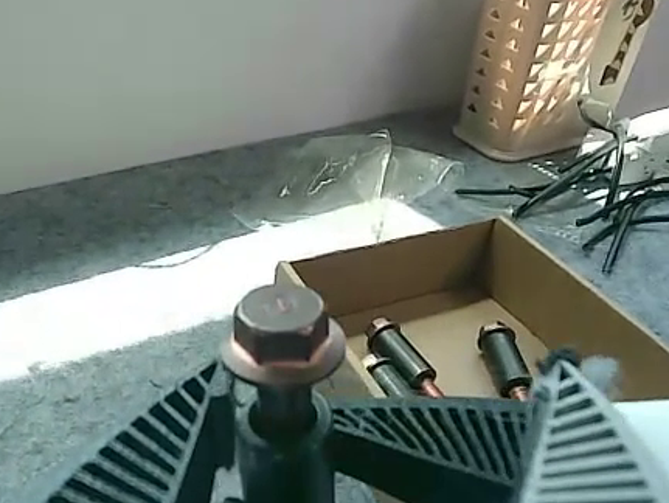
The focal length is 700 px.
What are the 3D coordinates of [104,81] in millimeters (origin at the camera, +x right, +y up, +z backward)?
(-161, 119, -481)

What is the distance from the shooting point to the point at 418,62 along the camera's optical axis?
0.650 meters

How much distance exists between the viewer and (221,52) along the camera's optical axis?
1.713 ft

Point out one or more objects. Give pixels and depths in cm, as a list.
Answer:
- copper-coloured hex-head bolt [283,337]: 10.8 cm
- beige slotted holder [559,38]: 56.1 cm

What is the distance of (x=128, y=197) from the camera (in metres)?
0.494

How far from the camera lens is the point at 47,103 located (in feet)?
1.521

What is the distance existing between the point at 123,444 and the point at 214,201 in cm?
41.3

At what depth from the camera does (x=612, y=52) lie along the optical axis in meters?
0.614

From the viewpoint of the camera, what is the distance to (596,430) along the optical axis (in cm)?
10.4

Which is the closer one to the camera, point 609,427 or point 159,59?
point 609,427

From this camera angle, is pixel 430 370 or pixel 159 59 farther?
pixel 159 59

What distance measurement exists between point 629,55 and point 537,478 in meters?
0.614

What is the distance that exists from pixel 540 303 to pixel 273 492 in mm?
313

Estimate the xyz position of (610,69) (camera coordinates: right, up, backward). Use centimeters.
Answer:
(23.4, 15.6, -62.6)

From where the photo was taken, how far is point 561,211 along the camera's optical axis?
0.555 meters

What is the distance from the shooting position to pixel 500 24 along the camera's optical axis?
575 mm

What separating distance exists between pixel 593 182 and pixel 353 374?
366 millimetres

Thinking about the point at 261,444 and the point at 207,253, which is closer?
the point at 261,444
